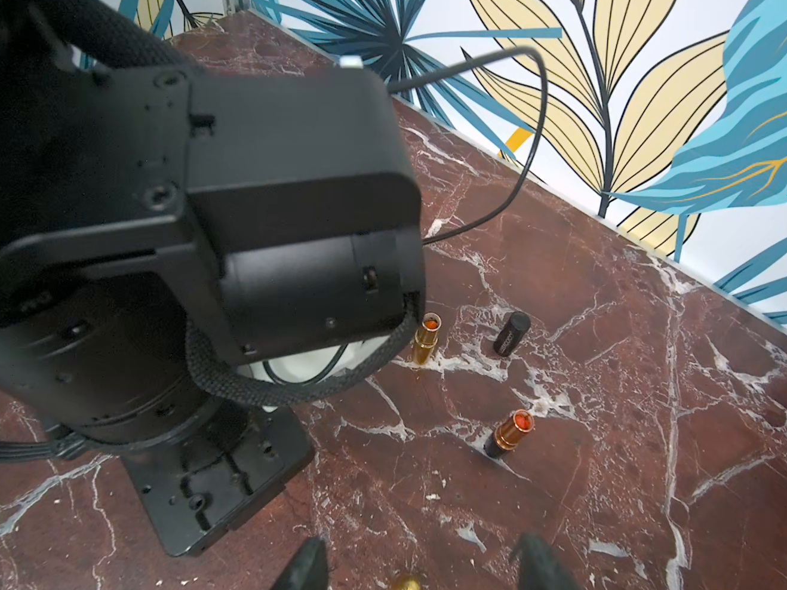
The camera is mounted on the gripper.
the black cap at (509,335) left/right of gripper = right
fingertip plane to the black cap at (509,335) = 10.5 inches
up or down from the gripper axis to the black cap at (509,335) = down
